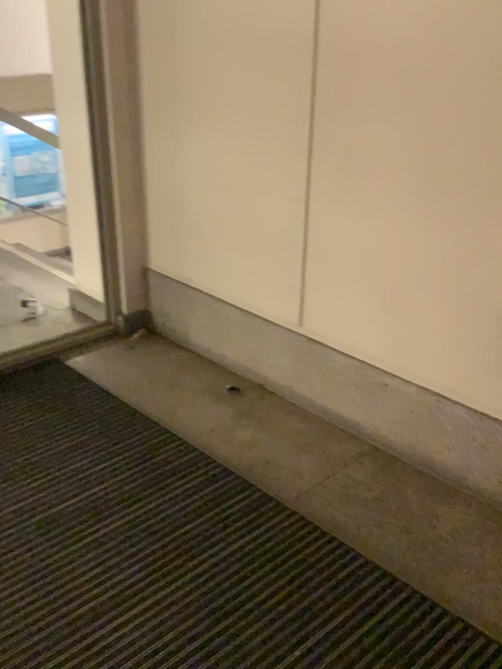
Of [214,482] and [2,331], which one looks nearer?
[214,482]

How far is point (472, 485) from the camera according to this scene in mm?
2320

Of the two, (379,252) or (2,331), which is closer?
(379,252)

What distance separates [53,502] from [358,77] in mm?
1611

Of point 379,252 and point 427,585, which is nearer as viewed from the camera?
point 427,585

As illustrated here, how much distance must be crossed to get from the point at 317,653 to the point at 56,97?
103 inches

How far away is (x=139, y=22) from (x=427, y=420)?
1866 mm

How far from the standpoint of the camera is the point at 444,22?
6.40ft

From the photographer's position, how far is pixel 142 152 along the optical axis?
3.10 meters

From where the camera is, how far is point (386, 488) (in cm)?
235

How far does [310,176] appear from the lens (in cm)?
248

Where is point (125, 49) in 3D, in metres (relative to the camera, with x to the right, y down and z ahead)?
(-0.50, -1.13, 2.92)

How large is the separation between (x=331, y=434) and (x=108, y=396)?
90cm

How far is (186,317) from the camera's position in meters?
3.20

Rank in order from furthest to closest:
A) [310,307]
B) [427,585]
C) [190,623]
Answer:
[310,307] > [427,585] > [190,623]

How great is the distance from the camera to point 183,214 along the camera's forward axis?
304 cm

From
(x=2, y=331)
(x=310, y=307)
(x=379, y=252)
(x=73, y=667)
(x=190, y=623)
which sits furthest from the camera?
(x=2, y=331)

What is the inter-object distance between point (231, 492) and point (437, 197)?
3.66 ft

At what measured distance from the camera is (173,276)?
127 inches

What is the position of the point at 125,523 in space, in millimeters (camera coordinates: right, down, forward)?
(-380, 571, 2198)

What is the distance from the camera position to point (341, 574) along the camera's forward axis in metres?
2.00

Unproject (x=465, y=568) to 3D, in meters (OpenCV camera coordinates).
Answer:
(0.60, 0.65, 2.02)

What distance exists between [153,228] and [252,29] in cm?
103
